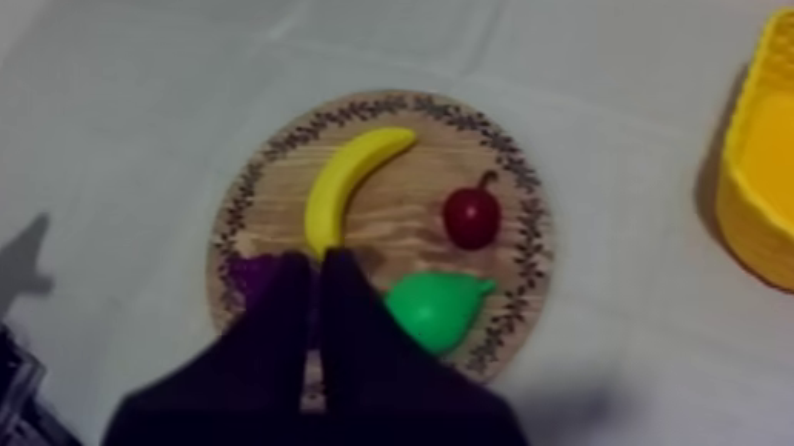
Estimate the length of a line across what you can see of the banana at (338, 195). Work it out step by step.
Actual size ≈ 12.2 cm
Endpoints: (306, 240), (387, 128)
Size in the image = √((387 − 306)² + (240 − 128)²) = 138 px
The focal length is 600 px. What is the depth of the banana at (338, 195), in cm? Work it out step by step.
Distance = focal length × actual size / size in the image = 600 × 12.2 / 138 = 53.0 cm
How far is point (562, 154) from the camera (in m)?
0.503
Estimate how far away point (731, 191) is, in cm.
35.3
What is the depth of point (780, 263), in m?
0.350
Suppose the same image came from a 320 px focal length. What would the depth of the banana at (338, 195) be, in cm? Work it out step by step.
Distance = focal length × actual size / size in the image = 320 × 12.2 / 138 = 28.3 cm
